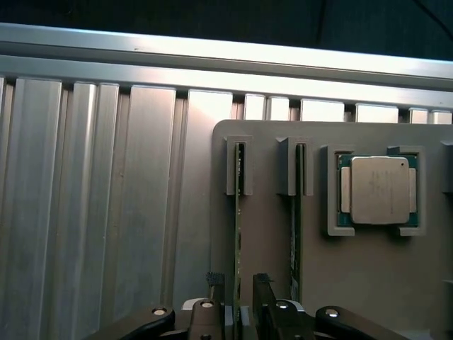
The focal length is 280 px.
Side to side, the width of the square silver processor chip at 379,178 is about 4 centimetres.
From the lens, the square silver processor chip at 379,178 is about 17 centimetres away.
